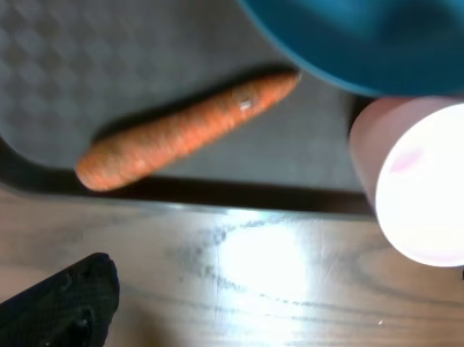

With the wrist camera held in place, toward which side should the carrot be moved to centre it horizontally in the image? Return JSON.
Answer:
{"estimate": "right"}
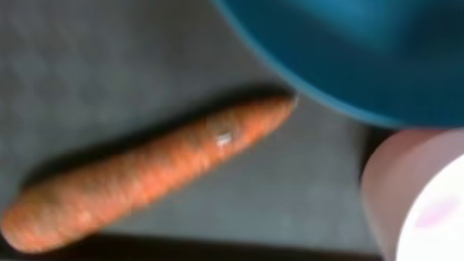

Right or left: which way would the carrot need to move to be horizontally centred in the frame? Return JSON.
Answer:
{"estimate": "right"}
